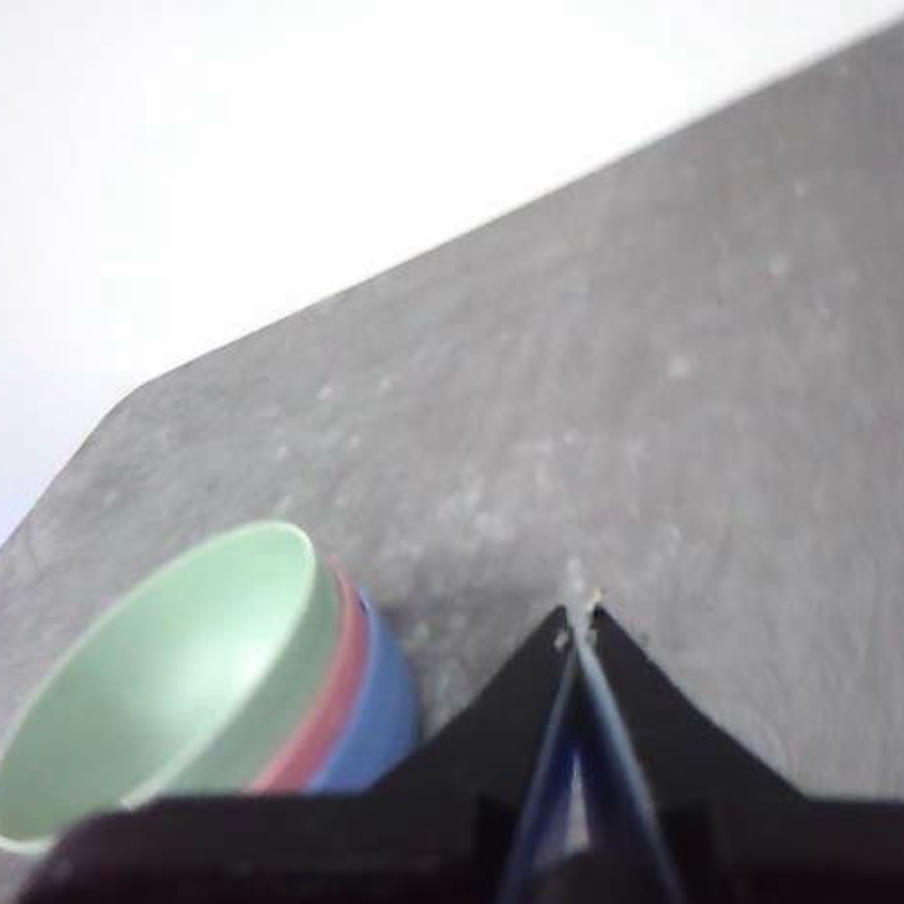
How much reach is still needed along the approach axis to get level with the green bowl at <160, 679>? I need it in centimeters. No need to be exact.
approximately 23 centimeters
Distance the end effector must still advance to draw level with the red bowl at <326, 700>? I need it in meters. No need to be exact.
approximately 0.15 meters
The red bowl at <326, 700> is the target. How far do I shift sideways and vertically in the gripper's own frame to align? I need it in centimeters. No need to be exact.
left: 9 centimeters / down: 12 centimeters
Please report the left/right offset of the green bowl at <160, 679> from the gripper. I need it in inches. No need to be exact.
left: 8 inches
